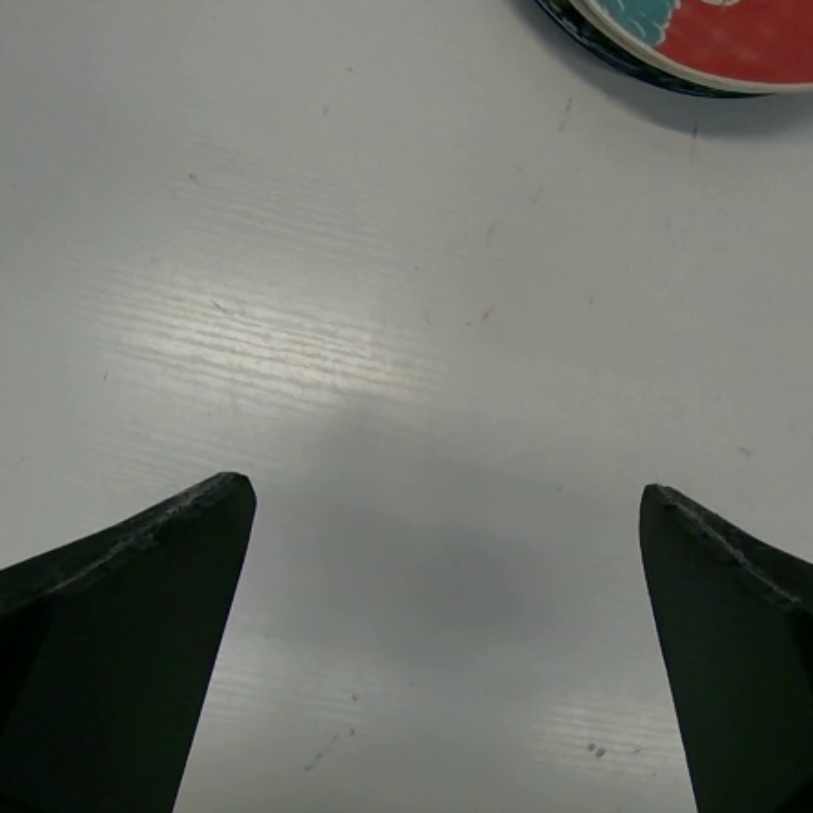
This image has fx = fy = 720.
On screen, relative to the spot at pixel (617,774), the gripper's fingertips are higher.
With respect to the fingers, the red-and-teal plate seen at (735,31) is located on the right.
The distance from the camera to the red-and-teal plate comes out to 304 mm.
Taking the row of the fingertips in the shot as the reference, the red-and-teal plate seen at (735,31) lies above it.
